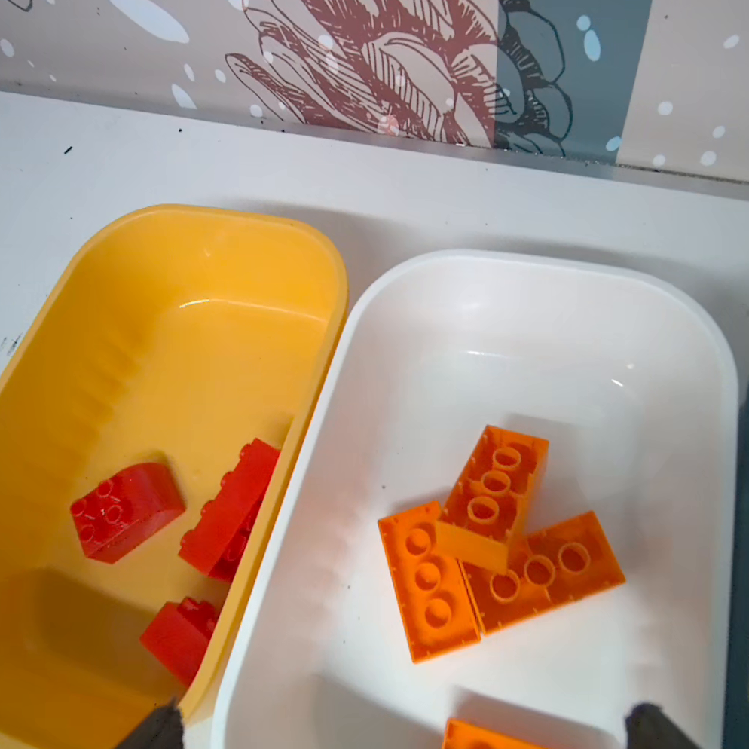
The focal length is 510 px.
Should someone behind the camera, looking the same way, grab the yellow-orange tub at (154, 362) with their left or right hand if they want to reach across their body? right
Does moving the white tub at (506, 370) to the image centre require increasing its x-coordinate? no
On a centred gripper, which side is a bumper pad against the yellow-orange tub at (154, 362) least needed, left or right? right
